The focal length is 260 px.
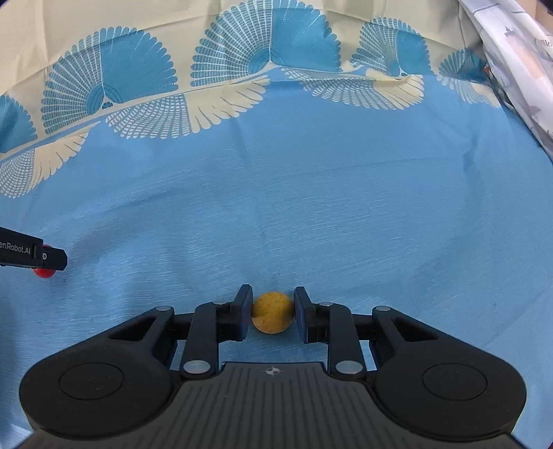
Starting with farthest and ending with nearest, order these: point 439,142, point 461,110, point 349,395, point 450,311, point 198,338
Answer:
point 461,110
point 439,142
point 450,311
point 198,338
point 349,395

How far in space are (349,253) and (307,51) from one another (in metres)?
0.370

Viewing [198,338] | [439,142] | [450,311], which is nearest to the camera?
[198,338]

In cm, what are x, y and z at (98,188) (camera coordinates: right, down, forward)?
(-20.0, -4.9, 24.3)

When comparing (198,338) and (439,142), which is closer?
(198,338)

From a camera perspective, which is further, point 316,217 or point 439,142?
point 439,142

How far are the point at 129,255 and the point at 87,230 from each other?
7.1cm

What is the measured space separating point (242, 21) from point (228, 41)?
43 mm

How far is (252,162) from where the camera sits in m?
0.251

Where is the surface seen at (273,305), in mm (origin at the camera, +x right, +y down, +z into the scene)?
(-1, 38, 129)

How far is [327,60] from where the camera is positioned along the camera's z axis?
14.80 inches

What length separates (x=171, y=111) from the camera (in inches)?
12.71

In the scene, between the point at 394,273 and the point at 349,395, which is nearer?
the point at 349,395

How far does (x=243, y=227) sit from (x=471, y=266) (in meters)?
0.196

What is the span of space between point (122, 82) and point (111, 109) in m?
0.052

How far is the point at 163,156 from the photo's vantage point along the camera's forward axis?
0.265m

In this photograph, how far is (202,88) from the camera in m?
0.360

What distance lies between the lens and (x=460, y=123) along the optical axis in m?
0.306

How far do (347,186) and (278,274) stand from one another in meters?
0.108

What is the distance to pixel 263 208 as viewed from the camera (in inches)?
8.48

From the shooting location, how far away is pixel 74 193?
243 millimetres

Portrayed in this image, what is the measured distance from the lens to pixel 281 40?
34.9 centimetres

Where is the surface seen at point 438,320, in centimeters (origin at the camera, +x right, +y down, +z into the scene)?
(11.4, 6.2, 14.6)
